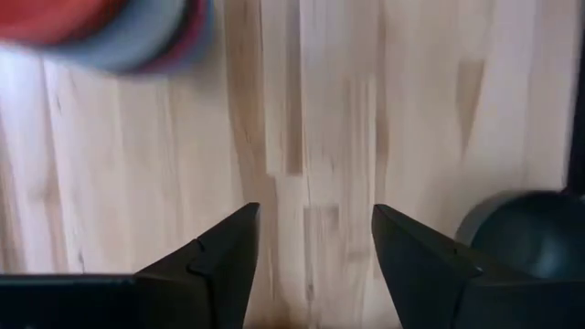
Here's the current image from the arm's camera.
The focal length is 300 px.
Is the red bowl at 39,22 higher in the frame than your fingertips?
yes
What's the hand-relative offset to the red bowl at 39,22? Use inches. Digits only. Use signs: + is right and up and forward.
-5.7, 2.9, 2.9
